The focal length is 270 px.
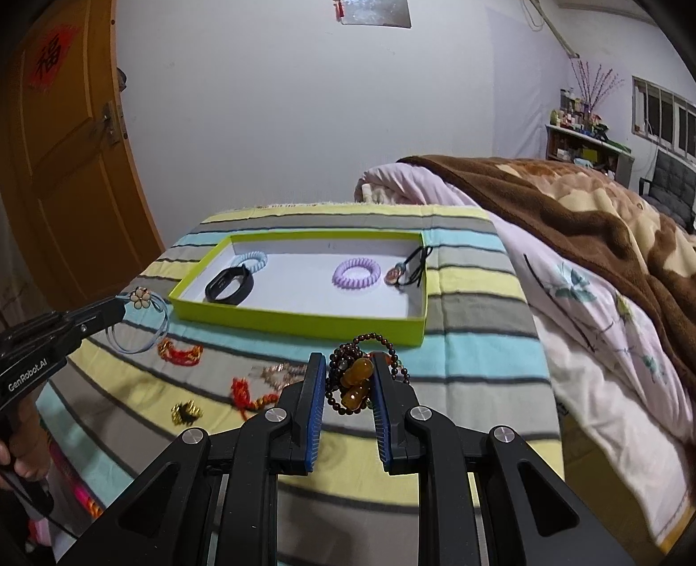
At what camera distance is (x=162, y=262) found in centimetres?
41.6

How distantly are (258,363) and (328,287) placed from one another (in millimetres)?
118

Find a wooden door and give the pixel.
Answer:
(66, 172)

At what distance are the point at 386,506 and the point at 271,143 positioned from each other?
141.5 cm

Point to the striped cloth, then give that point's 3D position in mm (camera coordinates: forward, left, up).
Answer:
(472, 364), at (205, -104, -67)

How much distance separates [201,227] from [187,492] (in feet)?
1.926

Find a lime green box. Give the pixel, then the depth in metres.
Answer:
[298, 321], 0.237 metres

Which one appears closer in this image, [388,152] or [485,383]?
[485,383]

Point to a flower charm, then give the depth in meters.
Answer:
[140,326], 0.283 meters

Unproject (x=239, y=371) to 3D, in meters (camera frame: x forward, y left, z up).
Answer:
(0.225, 0.098, -0.079)

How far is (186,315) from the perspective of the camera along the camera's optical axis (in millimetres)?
277

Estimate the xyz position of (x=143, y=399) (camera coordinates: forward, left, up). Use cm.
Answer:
(19.5, 20.1, -11.3)

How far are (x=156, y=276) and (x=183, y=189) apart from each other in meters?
1.067

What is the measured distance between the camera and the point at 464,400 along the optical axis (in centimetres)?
18.0

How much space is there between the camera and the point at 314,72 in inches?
41.05

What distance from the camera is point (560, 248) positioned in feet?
1.393

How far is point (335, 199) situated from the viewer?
4.819 ft

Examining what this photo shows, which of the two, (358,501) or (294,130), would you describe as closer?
(358,501)

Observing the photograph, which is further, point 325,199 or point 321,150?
point 325,199

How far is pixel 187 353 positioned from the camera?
237 mm

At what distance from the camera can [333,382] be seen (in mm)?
115

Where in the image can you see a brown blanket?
[592,216]
